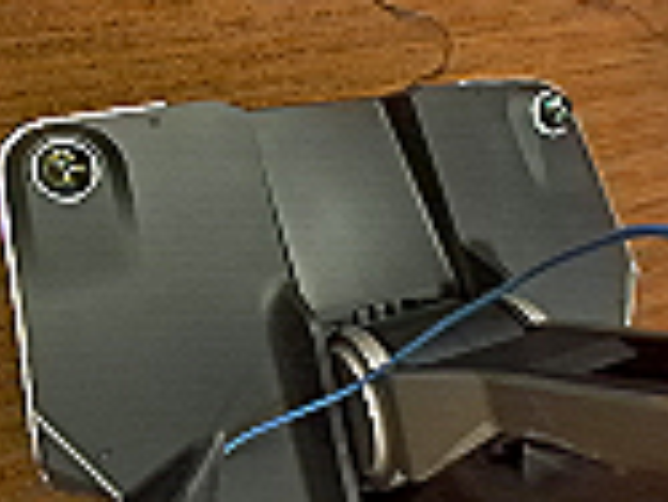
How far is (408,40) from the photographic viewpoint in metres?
0.855

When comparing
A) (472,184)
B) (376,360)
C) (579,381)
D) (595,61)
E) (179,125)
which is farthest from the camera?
(595,61)

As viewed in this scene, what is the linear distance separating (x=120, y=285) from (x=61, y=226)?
6.8 cm

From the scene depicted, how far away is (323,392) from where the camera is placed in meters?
0.400

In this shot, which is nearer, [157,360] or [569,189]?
[157,360]

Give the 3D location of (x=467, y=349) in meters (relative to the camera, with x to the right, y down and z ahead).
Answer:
(0.095, 0.071, 0.355)

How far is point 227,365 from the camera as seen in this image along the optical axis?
39.9 centimetres

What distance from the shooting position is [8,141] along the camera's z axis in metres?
0.374

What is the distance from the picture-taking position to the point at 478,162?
0.558 metres

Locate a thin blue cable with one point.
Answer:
(488, 301)

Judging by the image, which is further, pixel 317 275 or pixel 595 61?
pixel 595 61

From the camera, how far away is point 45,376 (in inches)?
14.10

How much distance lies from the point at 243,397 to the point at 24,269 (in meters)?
0.204

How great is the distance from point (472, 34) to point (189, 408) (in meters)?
0.859

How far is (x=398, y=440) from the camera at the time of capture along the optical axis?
33.9 cm

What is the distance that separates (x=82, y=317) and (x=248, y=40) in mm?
546

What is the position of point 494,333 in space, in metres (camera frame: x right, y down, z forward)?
(0.117, 0.061, 0.368)

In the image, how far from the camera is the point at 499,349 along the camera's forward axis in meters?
0.342
